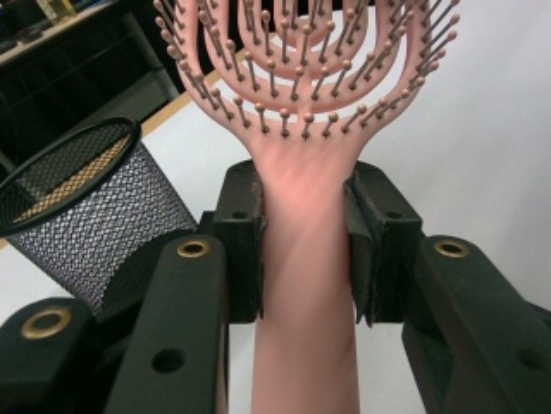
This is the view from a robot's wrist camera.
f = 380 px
sensor-to-brush handle at (303, 285) distance - 0.091 metres
camera-to-spot at pixel (259, 266) distance - 0.081 metres
farther object (the spot at pixel (434, 180) | the spot at pixel (123, 19)) - the spot at pixel (123, 19)
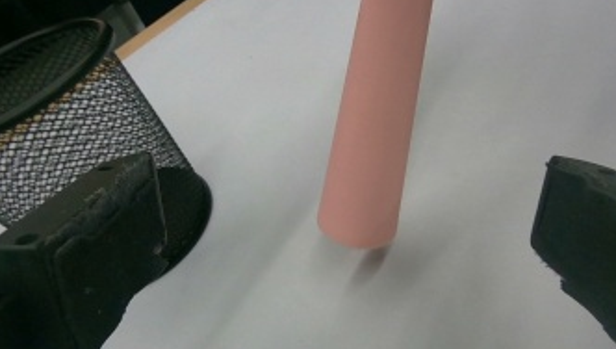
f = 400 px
sensor-to-pink handle at (381, 104) distance - 0.127 metres
camera-to-spot at pixel (509, 340) distance - 0.132 metres
farther object (the spot at pixel (141, 270) | the spot at pixel (236, 210)) - the spot at pixel (236, 210)
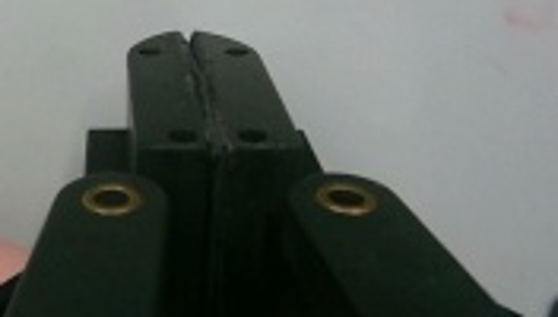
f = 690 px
sensor-to-spot at pixel (334, 61) distance - 0.133 metres
camera-to-spot at pixel (546, 93) distance - 0.139 metres
